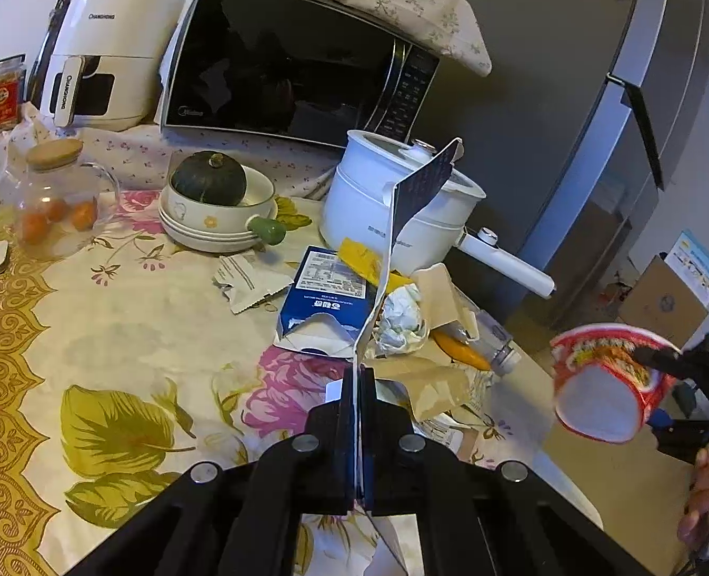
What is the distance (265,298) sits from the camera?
0.37 meters

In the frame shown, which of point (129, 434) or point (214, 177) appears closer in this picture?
point (129, 434)

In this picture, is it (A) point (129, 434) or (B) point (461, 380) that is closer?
(A) point (129, 434)

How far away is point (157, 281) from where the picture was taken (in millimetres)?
325

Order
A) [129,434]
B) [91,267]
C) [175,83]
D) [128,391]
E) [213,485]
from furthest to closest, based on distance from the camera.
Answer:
[175,83], [91,267], [128,391], [129,434], [213,485]

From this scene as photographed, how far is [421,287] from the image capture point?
0.45m

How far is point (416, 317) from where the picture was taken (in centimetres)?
34.6

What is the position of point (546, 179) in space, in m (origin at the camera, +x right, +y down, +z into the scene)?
(0.373, -0.215, 0.528)

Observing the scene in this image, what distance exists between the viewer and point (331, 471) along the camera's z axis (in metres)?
0.07

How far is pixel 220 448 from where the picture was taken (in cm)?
21.5

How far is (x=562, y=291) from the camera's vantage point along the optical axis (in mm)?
719

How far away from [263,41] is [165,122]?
0.632 feet

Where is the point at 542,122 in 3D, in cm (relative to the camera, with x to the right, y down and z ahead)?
(38.0, -33.9, 51.5)

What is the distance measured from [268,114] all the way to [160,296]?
1.109ft

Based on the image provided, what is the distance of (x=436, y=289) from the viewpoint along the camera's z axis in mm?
428

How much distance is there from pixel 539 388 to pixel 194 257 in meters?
0.52

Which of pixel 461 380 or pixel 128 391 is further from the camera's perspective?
pixel 461 380

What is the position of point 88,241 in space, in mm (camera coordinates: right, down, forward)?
(-352, -65, 320)

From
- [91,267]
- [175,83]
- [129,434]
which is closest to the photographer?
[129,434]

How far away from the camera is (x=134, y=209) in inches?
16.12

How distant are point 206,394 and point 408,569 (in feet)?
0.73

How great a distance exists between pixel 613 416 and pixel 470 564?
24.3cm

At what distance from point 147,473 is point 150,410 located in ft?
0.18
